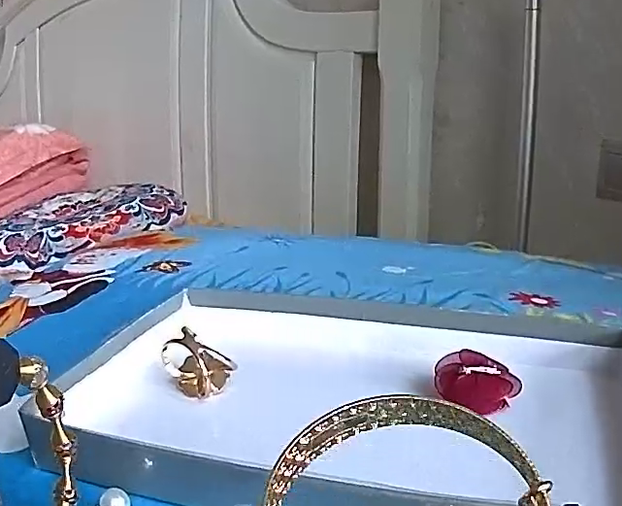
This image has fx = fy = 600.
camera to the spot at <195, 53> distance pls I'd say 110.9 centimetres.
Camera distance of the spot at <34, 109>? The depth is 146.2 centimetres.
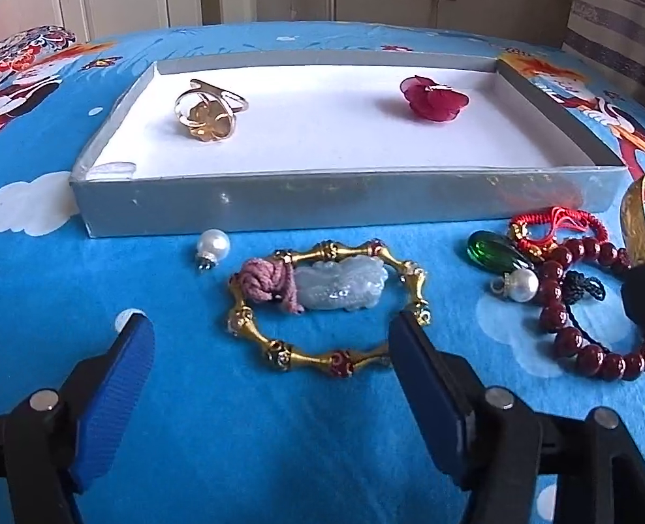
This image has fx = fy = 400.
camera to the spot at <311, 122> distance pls I'd say 24.7 centimetres.
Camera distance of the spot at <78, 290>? The depth is 14.6 centimetres.
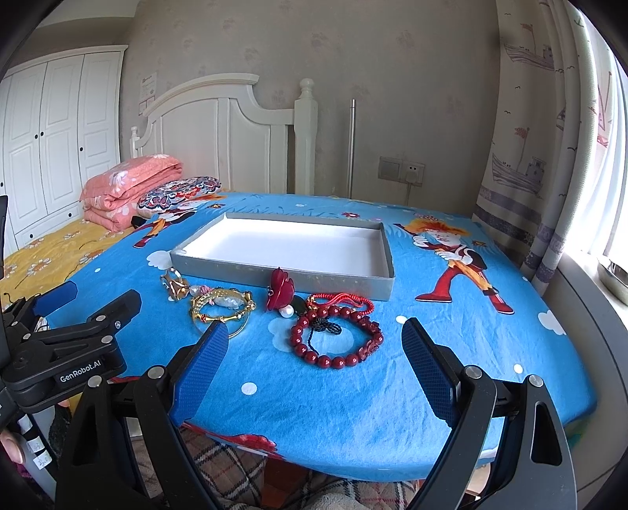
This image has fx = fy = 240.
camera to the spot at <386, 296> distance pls I'd say 26.3 centimetres.
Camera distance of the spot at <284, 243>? The depth is 38.4 centimetres.
